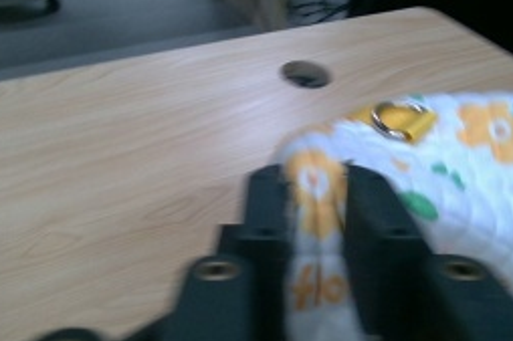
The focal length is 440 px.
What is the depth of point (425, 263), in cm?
7.2
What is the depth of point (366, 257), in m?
0.082
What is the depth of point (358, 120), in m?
0.162
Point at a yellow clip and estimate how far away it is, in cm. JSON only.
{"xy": [400, 120], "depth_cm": 16.5}
